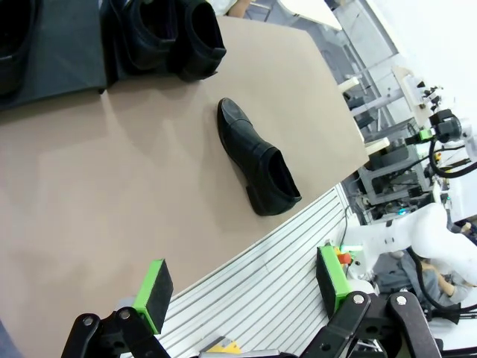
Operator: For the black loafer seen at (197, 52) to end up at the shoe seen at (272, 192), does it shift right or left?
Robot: right
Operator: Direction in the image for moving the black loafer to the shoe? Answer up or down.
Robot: down
